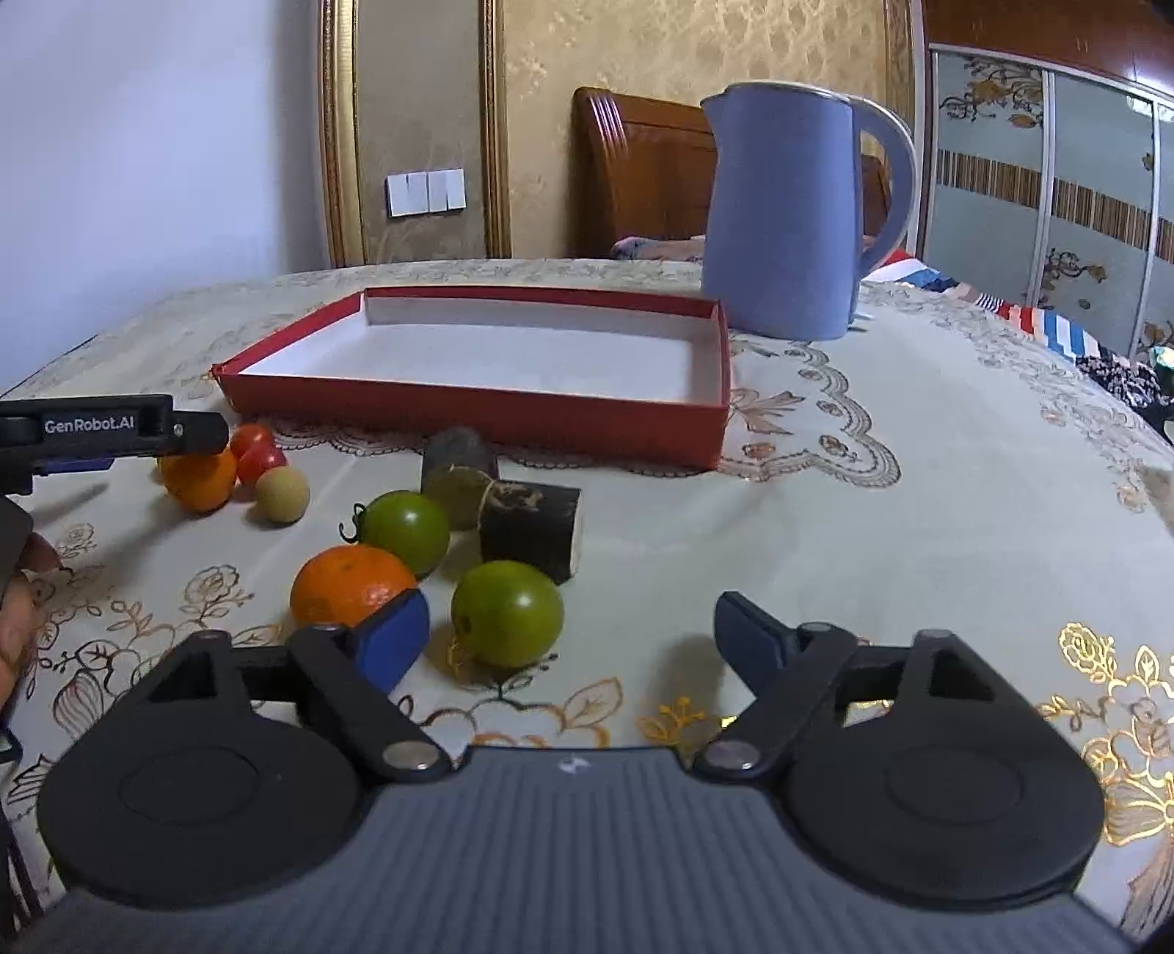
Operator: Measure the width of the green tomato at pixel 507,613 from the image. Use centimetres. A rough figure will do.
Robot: Approx. 3 centimetres
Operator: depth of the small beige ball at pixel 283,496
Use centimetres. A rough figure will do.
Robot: Approx. 22 centimetres
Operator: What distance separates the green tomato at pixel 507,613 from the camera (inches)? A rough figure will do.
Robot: Approx. 6 inches
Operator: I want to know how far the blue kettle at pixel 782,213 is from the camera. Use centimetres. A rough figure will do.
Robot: Approx. 40 centimetres
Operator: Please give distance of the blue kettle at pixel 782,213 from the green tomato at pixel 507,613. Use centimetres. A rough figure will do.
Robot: Approx. 41 centimetres
